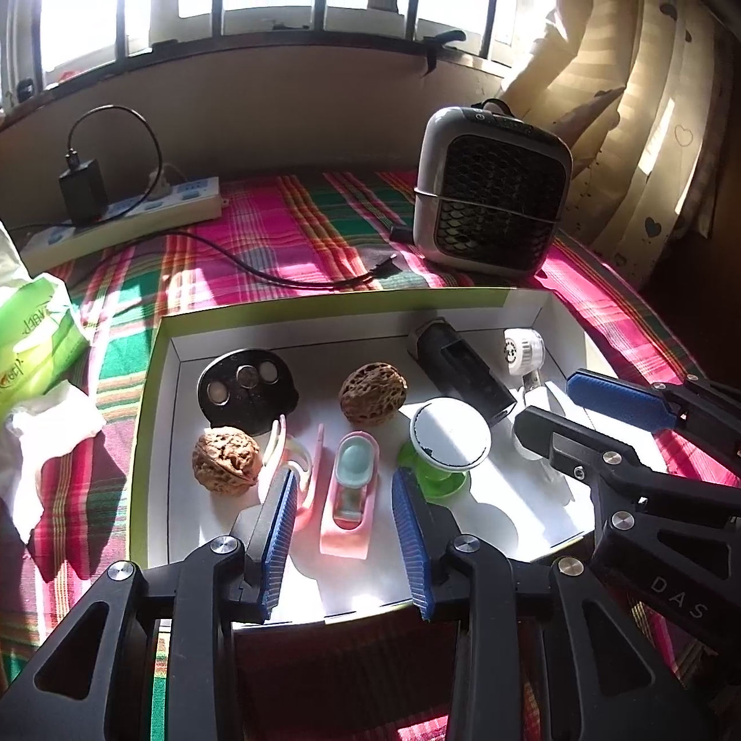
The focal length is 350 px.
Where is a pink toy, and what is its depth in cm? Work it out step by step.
Location: (347, 508)
Edge pixels: (328, 491), (374, 497)
Apparent size = sqrt((374 - 328)^2 + (497 - 491)^2) = 46 px
Physical size: about 1.7 cm
Distance from the camera = focal length * physical size / apparent size = 350 * 1.7 / 46 = 12.9 cm
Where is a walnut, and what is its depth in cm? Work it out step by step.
Location: (373, 392)
Edge pixels: (345, 415), (400, 374)
Apparent size = sqrt((400 - 345)^2 + (415 - 374)^2) = 69 px
Physical size: about 3.1 cm
Distance from the camera = focal length * physical size / apparent size = 350 * 3.1 / 69 = 15.7 cm
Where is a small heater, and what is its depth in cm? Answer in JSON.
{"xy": [493, 176], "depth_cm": 19.6}
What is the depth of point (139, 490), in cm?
11.1
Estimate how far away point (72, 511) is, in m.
0.13
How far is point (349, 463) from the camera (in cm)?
13.2
